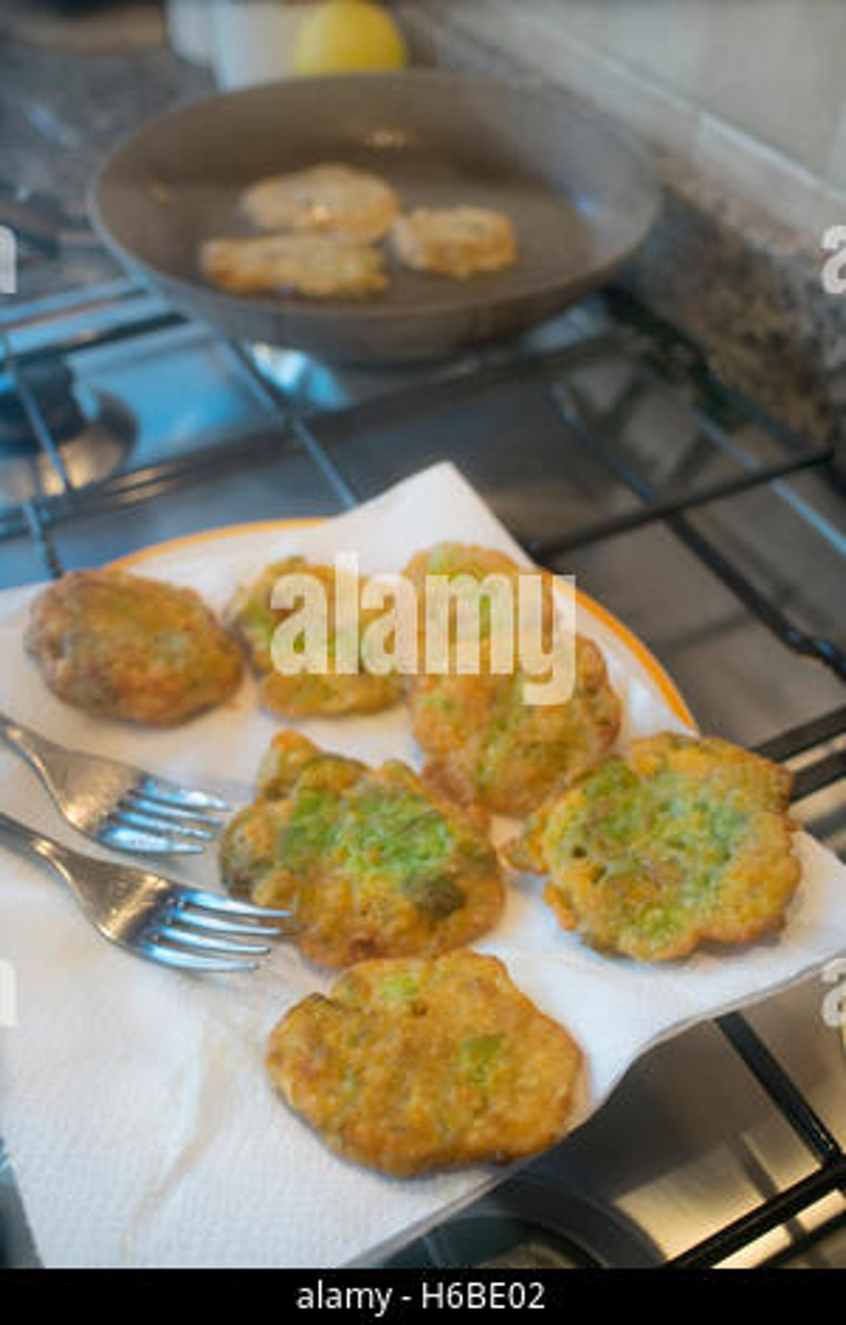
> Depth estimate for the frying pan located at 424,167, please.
Approximately 705 mm
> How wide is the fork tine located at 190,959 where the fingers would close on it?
Approximately 4 mm
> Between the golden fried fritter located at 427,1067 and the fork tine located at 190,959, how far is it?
Approximately 69 mm
